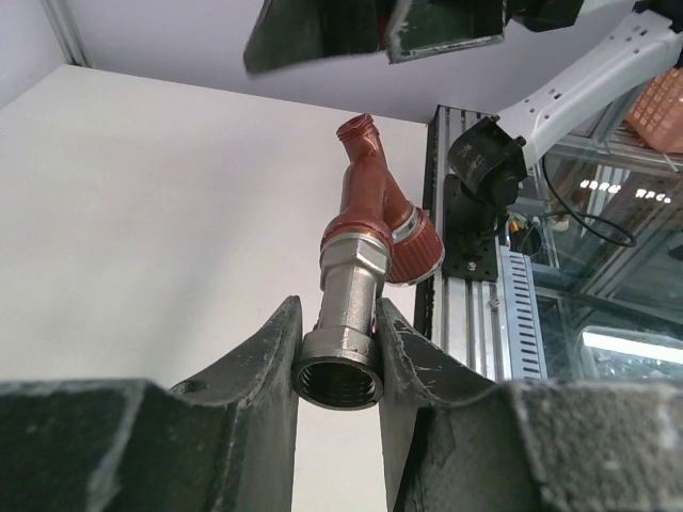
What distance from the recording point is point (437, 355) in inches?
3.62

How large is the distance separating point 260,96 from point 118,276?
491 mm

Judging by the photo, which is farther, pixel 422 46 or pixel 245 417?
pixel 422 46

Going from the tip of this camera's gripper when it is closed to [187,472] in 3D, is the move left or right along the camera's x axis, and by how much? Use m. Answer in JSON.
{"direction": "left", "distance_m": 0.017}

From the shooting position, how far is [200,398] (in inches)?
2.54

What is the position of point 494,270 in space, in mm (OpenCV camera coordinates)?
(193, 18, 533)

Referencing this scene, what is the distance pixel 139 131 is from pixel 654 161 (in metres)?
0.897

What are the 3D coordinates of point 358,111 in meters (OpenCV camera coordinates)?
(0.026, -0.288, 0.821)

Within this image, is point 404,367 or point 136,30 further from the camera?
point 136,30

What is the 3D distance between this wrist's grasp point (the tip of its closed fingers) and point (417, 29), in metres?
0.129

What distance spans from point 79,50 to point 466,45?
895 millimetres

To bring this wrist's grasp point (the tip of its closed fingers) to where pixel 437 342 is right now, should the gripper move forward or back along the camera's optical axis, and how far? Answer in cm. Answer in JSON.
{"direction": "forward", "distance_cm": 31.9}

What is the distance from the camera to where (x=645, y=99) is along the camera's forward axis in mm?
751

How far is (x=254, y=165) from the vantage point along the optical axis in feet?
2.105

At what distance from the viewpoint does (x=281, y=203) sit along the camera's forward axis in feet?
1.950

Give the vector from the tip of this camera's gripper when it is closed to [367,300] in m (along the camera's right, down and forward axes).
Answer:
(0.009, -0.005, -0.019)

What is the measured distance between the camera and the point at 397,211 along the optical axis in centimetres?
20.2

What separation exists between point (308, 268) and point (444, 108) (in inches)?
18.25

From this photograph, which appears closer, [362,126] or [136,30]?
[362,126]

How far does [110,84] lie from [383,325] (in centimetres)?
84.7

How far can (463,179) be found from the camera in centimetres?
49.7

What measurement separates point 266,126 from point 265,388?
0.692 m

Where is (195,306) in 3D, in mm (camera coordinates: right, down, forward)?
(-170, 57, 473)

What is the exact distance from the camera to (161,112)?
0.712m

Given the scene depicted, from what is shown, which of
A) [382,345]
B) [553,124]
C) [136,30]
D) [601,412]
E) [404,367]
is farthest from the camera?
[136,30]

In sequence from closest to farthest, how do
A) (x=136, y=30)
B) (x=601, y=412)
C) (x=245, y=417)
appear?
1. (x=601, y=412)
2. (x=245, y=417)
3. (x=136, y=30)

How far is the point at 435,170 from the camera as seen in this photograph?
66.5cm
